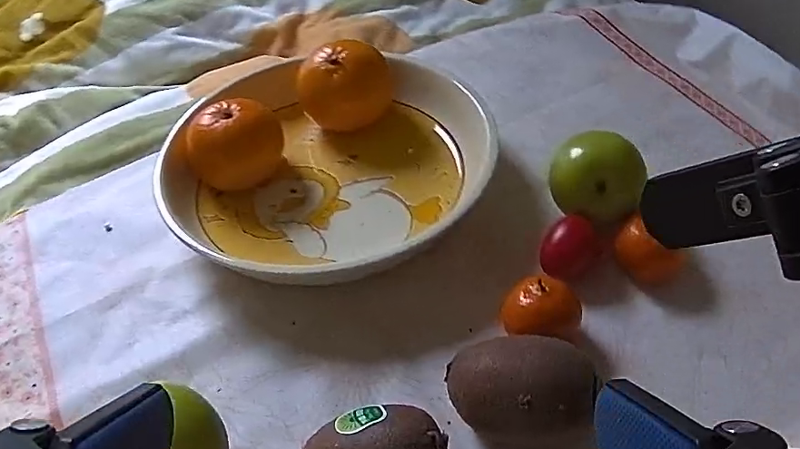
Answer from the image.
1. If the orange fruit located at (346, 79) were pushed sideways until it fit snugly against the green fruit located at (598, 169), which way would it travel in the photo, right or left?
Right
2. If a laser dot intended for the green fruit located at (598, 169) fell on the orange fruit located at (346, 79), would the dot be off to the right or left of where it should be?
Left
